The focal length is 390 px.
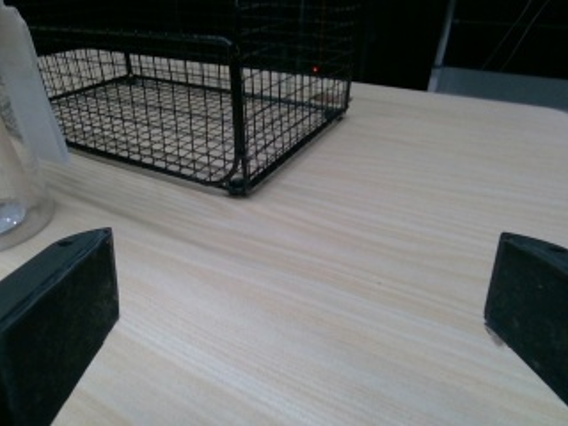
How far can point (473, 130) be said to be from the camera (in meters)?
0.40

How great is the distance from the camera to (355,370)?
165 millimetres

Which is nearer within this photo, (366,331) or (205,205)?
(366,331)

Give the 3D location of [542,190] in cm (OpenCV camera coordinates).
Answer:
(19.2, -1.7, 29.8)

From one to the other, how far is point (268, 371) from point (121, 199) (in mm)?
172

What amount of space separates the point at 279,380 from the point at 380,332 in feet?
0.17

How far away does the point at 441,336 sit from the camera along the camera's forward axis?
0.18 metres

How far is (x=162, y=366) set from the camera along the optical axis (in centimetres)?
16.2

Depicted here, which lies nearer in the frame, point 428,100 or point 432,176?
point 432,176

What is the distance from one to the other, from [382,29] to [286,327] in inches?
70.36

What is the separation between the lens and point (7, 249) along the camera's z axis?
0.22 meters

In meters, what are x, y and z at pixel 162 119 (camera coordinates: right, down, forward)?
(-0.125, -0.096, 0.391)

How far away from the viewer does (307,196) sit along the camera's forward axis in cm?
28.1

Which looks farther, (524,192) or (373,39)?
(373,39)

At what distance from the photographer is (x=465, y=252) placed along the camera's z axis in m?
0.23

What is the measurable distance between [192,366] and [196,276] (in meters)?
0.06

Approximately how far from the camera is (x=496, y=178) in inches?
12.27
